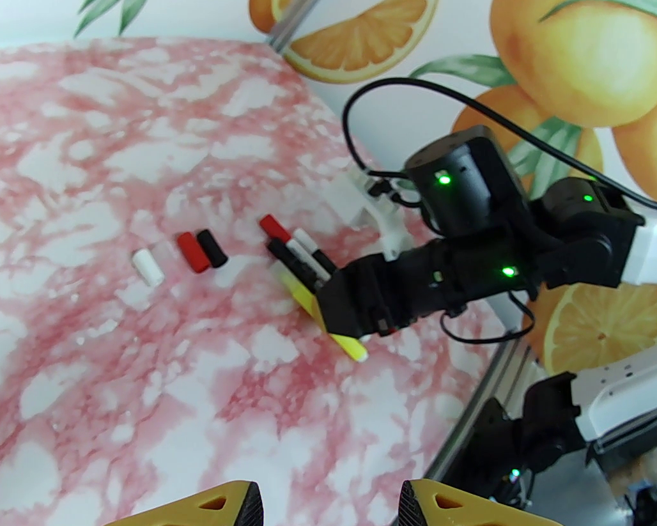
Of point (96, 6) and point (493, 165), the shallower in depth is point (493, 165).
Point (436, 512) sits 7 centimetres from the camera.
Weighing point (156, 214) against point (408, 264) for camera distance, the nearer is point (408, 264).
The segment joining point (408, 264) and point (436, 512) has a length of 27 centimetres.
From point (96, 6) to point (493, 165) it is 56 centimetres.
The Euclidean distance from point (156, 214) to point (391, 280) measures 23 centimetres.
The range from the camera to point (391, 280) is 34 centimetres.
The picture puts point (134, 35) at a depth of 55 centimetres.
